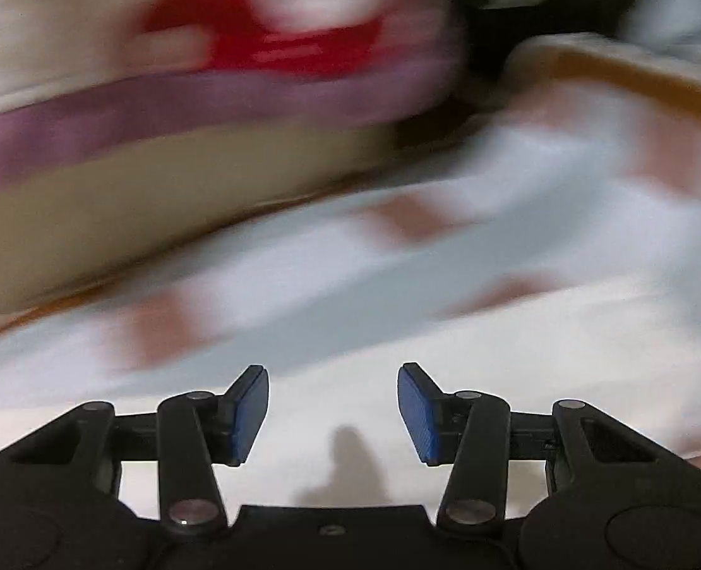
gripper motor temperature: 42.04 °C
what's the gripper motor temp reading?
42.04 °C
Could you check which is nearer to the camera, the spot at pixel (67, 335) or the spot at pixel (0, 427)?
The spot at pixel (0, 427).
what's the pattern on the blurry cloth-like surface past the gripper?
It has pale grey-blue and white bands with reddish-brown patches.
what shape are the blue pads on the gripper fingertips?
They're flat, roughly rectangular pads with angled edges.
In this image, is the spot at pixel (2, 388) over 4.8 inches away from the camera?
Yes.
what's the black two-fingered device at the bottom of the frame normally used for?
gripping and picking up objects
